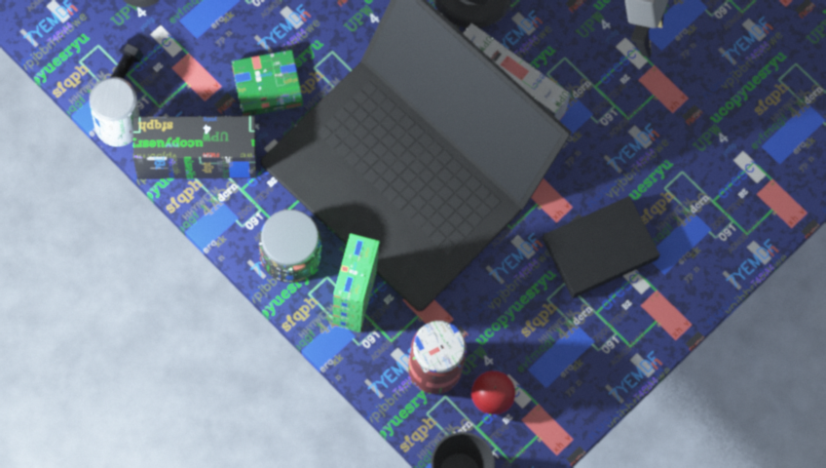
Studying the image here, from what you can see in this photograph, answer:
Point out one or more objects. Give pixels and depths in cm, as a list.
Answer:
- bolt (127, 60): 399.2 cm
- box (601, 247): 393.9 cm

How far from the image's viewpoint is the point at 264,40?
4.04 metres

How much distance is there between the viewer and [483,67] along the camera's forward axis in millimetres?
3845

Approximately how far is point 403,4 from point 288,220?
13.66 inches

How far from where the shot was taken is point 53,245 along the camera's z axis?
4.91m

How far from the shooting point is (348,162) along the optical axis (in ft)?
13.04

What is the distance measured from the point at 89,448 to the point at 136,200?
0.46 metres

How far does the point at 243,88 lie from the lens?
3.98 metres

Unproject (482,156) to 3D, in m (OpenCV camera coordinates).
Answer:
(0.101, -0.112, 3.958)

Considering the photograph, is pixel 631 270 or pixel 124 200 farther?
pixel 124 200

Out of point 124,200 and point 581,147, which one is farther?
point 124,200

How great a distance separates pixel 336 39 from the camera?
4.04 meters

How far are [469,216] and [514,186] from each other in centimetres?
8.0

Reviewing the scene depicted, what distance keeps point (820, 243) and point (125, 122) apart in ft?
5.20

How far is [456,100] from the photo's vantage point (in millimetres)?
3925

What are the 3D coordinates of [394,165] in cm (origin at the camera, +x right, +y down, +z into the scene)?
(-2.6, -10.0, 397.6)

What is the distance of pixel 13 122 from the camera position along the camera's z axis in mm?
4965
